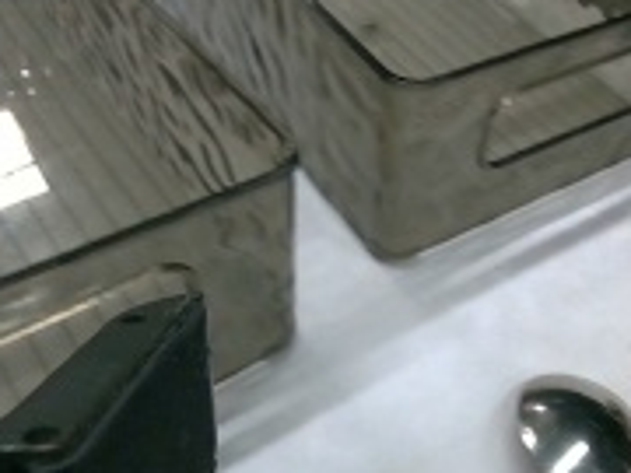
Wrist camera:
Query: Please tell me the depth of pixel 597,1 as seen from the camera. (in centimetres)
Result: 32.3
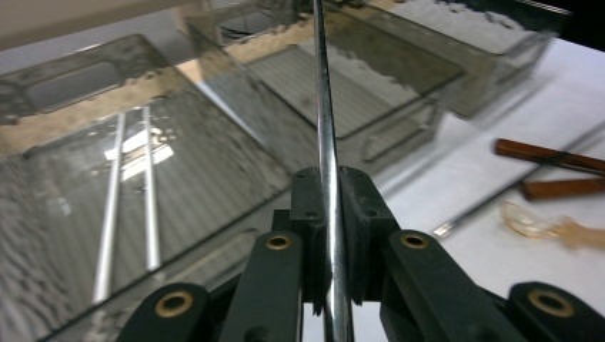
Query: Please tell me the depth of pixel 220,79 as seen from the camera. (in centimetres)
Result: 33.3
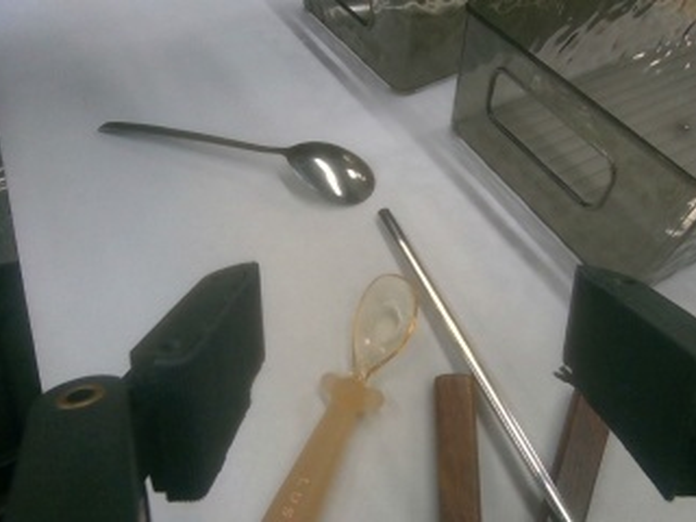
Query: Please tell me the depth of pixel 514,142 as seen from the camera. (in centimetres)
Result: 24.2
